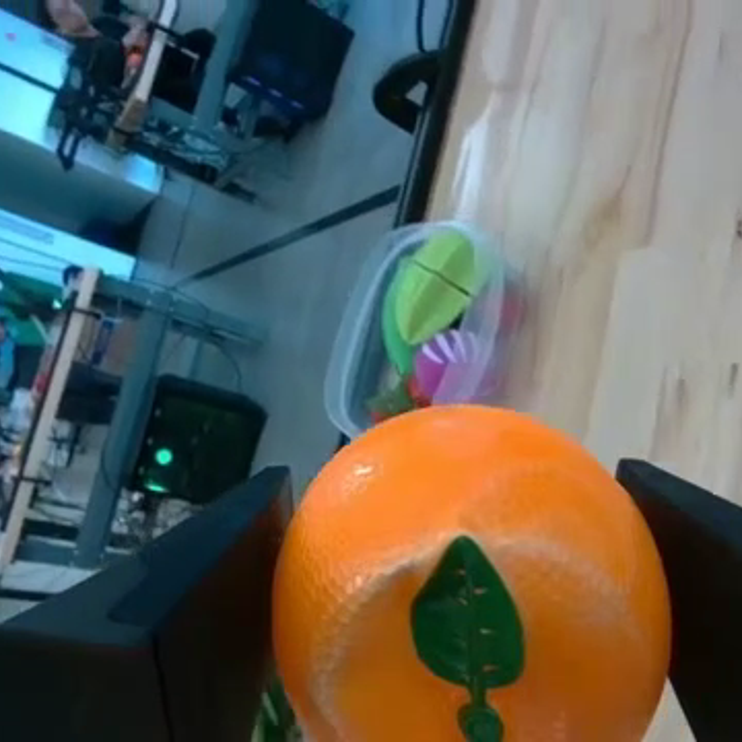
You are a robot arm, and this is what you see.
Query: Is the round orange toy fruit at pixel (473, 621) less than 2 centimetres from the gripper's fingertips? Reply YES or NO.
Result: NO
